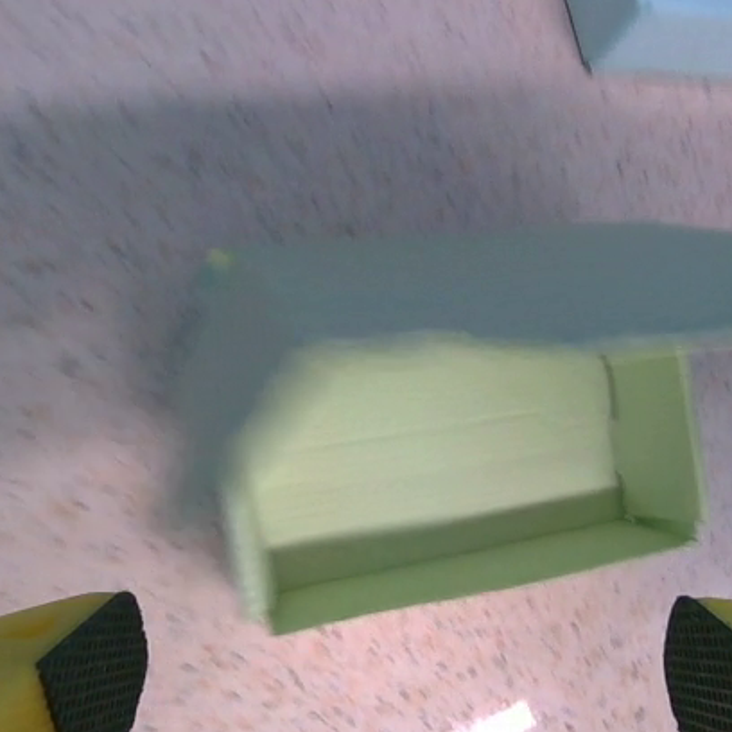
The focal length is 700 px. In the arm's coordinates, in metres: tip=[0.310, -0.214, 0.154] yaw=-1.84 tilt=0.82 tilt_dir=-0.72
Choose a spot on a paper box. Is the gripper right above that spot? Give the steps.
Paper box: pixel (451, 485)
Spot straight below the gripper: (212, 585)
Gap right in the image ≈ 0.083 m
Gap up in the image ≈ 0.035 m
Image right, in the arm's axes = (cos(yaw), sin(yaw)) = (cos(-1.84), sin(-1.84)) = (-0.266, -0.964)
Image up, in the arm's axes = (-sin(yaw), cos(yaw)) = (0.964, -0.266)
Move = gap right * image right + gap up * image up = 0.083 * (-0.266, -0.964) + 0.035 * (0.964, -0.266) = (0.012, -0.089) m
Target = tip + move = (0.310, -0.214) + (0.012, -0.089) = (0.322, -0.303) m
Distance to move = sqrt(0.012^2 + (-0.089)^2) = 0.090 m
Lined up (within 0.02 m)? 0.090 >= 0.02, so no
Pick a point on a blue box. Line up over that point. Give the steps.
Blue box: pixel (700, 0)
Spot straight below the gripper: (212, 585)
Gap right in the image ≈ 0.189 m
Gap up in the image ≈ 0.251 m
Image right, in the arm's axes = (cos(yaw), sin(yaw)) = (cos(-1.84), sin(-1.84)) = (-0.266, -0.964)
Image up, in the arm's axes = (-sin(yaw), cos(yaw)) = (0.964, -0.266)
Move = gap right * image right + gap up * image up = 0.189 * (-0.266, -0.964) + 0.251 * (0.964, -0.266) = (0.192, -0.249) m
Target = tip + move = (0.310, -0.214) + (0.192, -0.249) = (0.502, -0.463) m
Distance to move = sqrt(0.192^2 + (-0.249)^2) = 0.314 m
Lined up before the move (within 0.02 m)? 0.314 >= 0.02, so no
